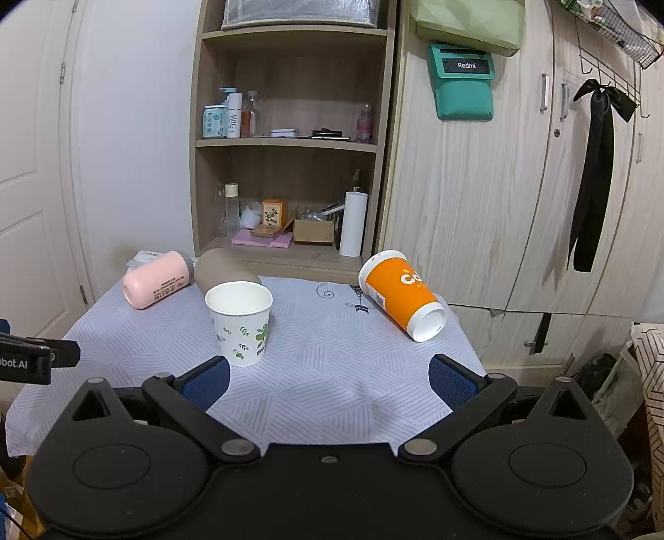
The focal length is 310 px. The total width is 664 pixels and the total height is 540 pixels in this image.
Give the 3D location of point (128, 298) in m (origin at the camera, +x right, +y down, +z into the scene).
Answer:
(-0.299, 0.014, 0.395)

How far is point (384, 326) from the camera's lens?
1.434ft

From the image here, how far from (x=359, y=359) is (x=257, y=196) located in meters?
0.797

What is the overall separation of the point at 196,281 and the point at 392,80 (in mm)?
619

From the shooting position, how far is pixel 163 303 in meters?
0.428

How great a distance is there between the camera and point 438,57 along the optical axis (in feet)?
1.520

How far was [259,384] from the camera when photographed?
1.049 ft

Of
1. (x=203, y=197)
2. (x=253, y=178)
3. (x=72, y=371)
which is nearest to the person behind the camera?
(x=72, y=371)

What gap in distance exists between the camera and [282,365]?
1.141 ft

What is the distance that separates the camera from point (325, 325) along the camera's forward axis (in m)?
0.429

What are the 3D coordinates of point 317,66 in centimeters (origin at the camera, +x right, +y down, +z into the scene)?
(-3.1, -69.7, 78.8)

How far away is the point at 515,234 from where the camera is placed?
0.662 m

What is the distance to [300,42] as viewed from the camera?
630 millimetres

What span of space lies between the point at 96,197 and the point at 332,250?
3.781 feet

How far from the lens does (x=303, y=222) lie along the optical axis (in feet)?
2.856

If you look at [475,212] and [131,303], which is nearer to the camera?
[131,303]

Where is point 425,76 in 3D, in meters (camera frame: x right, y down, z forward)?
(0.209, -0.450, 0.518)

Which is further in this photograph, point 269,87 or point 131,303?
point 269,87

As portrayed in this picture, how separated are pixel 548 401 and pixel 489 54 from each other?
0.697 meters

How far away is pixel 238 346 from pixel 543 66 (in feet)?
2.820

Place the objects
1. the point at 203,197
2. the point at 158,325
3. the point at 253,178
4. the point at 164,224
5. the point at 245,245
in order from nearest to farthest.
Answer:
the point at 158,325, the point at 203,197, the point at 245,245, the point at 253,178, the point at 164,224

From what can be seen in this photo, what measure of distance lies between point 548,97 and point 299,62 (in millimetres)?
731

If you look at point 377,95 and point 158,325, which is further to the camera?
point 377,95
